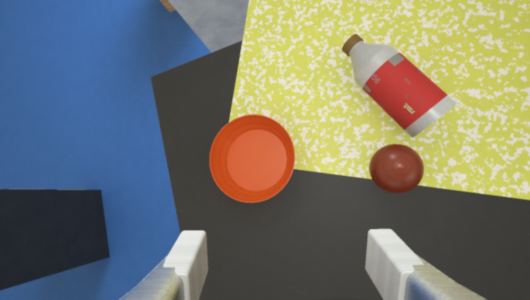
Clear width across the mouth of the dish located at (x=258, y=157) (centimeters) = 13 centimeters
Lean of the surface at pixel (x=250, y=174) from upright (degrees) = 90°
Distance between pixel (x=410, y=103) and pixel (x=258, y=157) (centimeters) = 23 centimeters
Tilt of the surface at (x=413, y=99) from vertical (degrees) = 70°
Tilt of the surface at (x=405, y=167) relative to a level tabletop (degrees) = 7°
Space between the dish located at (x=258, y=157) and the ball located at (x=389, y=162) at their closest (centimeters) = 10 centimeters
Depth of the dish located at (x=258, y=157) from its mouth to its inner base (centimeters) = 3 centimeters
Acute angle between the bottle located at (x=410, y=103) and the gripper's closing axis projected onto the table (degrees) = 52°
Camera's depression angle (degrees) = 74°
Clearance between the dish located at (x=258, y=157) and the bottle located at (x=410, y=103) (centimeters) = 12 centimeters
